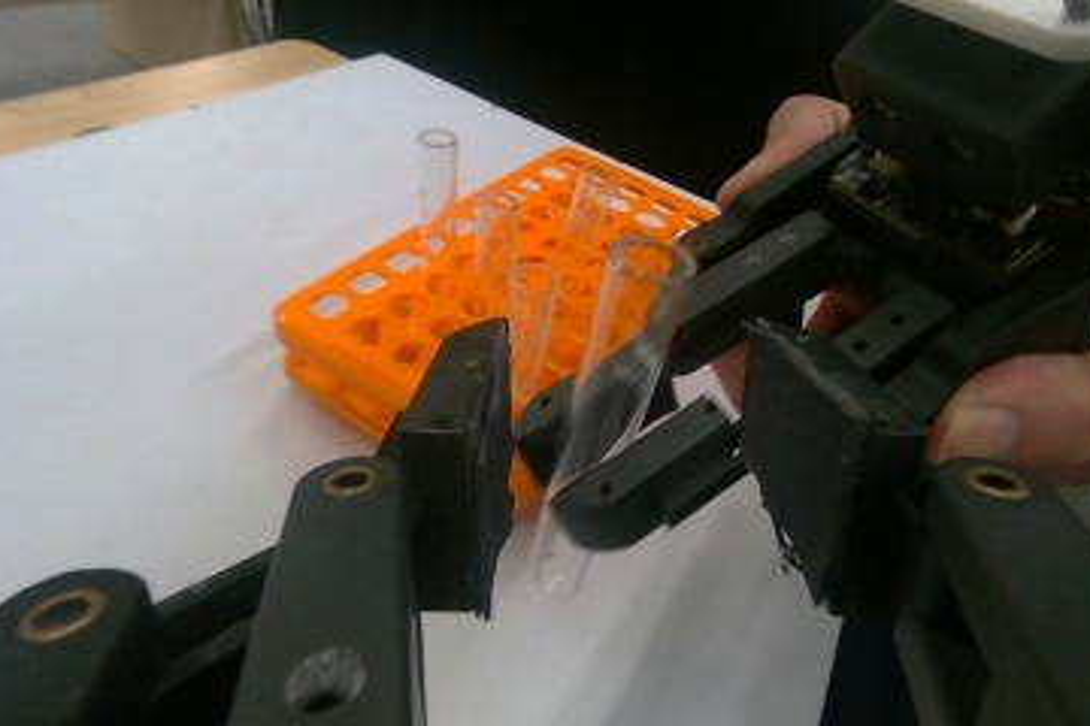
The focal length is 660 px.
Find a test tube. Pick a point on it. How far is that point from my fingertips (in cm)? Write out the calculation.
Where the fingertips would meet: pixel (621, 375), depth ≈ 11.2 cm
Test tube: pixel (601, 382), depth ≈ 12.6 cm
Ahead = object depth - fingertip depth = 12.6 - 11.2 = 1.4 cm
Right of the fingertips ≈ -0.3 cm
Down from the fingertips ≈ 0.2 cm
Straight-line distance = √(ahead² + right² + down²) = √(1.4² + (-0.3)² + 0.2²) = 1.4 cm
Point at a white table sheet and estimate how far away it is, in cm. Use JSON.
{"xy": [122, 434], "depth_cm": 26.2}
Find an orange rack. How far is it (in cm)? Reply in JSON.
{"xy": [364, 325], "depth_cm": 26.9}
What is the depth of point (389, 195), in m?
0.427
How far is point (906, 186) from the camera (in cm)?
14.5
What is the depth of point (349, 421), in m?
0.289
